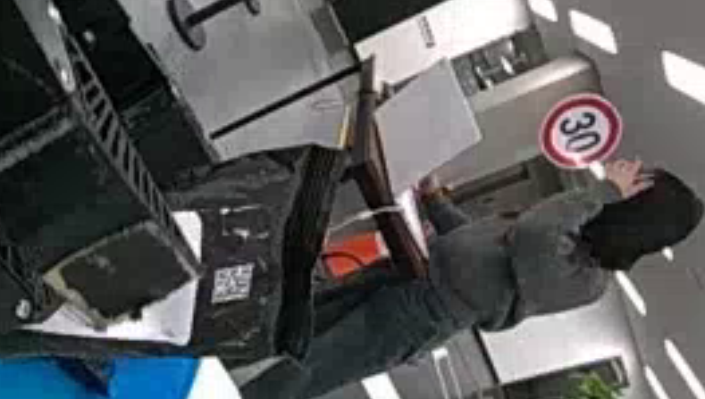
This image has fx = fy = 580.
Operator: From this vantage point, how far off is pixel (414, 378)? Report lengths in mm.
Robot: Estimated at 5238 millimetres.
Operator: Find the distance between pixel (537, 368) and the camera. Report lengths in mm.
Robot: Looks like 7767 millimetres.
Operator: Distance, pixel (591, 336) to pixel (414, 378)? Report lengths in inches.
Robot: Straight line: 133.5 inches.
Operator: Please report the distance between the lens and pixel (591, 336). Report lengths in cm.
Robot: About 762.3 centimetres.
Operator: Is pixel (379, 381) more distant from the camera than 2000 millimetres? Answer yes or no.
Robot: yes
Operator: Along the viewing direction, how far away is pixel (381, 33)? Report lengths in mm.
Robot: Estimated at 7465 millimetres.
